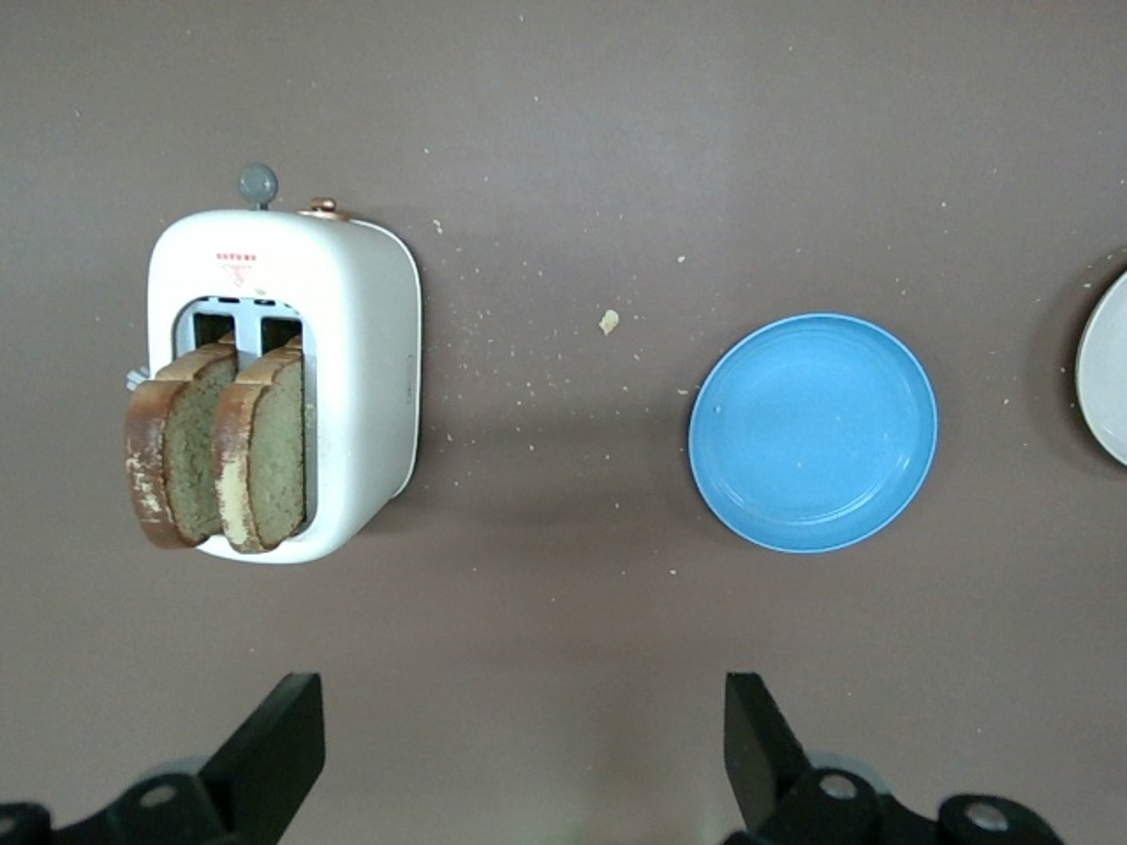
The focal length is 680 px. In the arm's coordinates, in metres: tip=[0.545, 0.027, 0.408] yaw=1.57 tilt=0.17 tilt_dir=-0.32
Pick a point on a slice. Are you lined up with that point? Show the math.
Slice: at (169, 418)
Where the gripper would land: (583, 379)
Offset right in the image ~ -0.206 m
Offset up in the image ~ 0.024 m, after correcting for the viewing angle (in raw pixels, the point is below the landing spot)
Image right, in the arm's axes = (cos(yaw), sin(yaw)) = (cos(1.57), sin(1.57)) = (0.001, 1.000)
Image up, in the arm's axes = (-sin(yaw), cos(yaw)) = (-1.000, 0.001)
Move = offset right * image right + offset up * image up = -0.206 * (0.001, 1.000) + 0.024 * (-1.000, 0.001) = (-0.024, -0.206) m
Target = tip + move = (0.545, 0.027) + (-0.024, -0.206) = (0.521, -0.179) m
Distance to move = sqrt((-0.024)**2 + (-0.206)**2) = 0.207 m
Lined up (within 0.02 m)? 0.207 >= 0.02, so no
